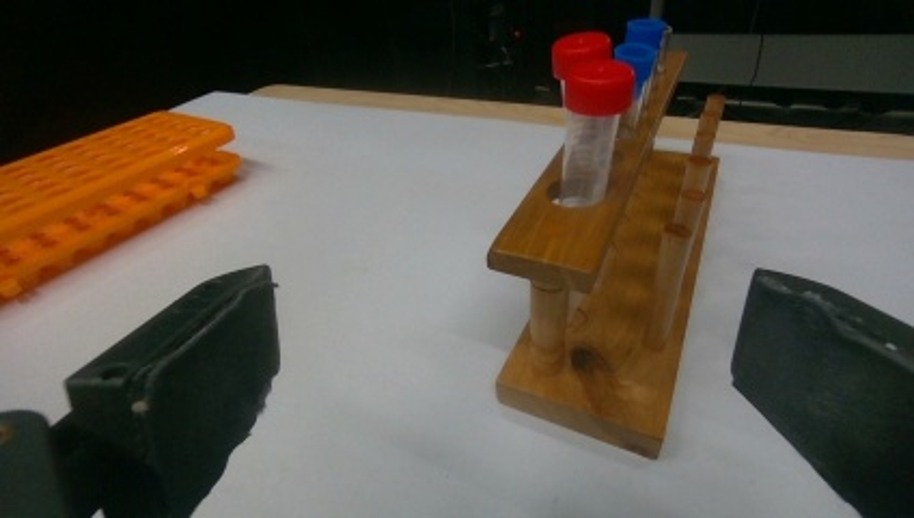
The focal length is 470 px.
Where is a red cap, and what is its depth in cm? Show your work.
Location: (600, 80)
Edges: (565, 87), (632, 87)
Size in pixels = 632 - 565 = 67 px
Real size ≈ 2.0 cm
Distance from the camera = focal length · real size / size in pixels = 470 · 2.0 / 67 = 14.0 cm
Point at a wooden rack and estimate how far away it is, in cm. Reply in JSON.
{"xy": [583, 348], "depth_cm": 20.7}
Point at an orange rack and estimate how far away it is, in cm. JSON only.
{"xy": [89, 191], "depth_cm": 32.5}
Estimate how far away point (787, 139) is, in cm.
40.9
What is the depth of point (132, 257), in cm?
33.6
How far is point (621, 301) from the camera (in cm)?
22.8
